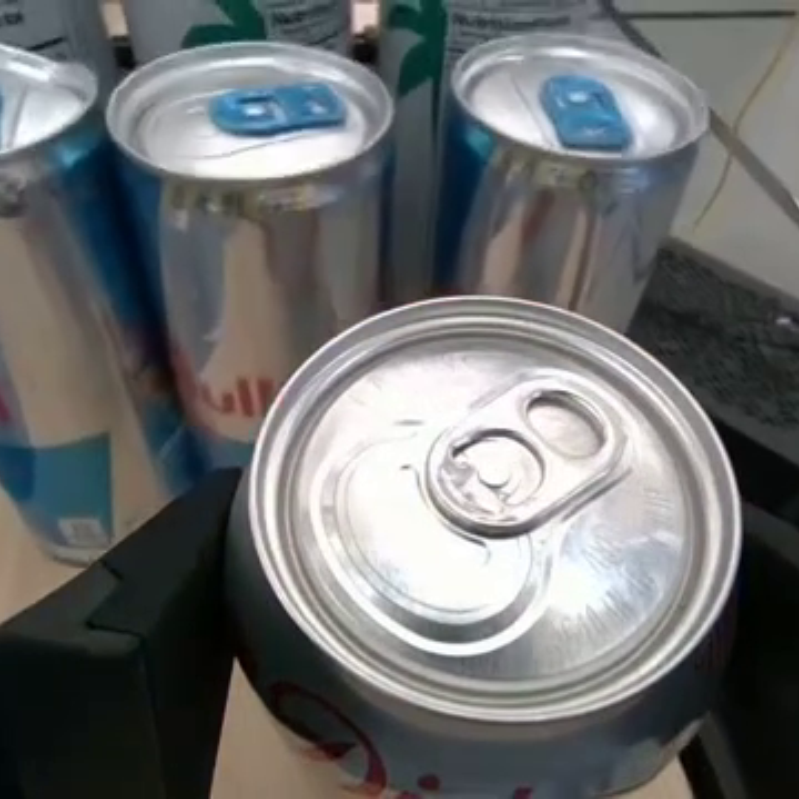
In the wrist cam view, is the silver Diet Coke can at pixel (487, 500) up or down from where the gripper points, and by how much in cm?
up 1.6
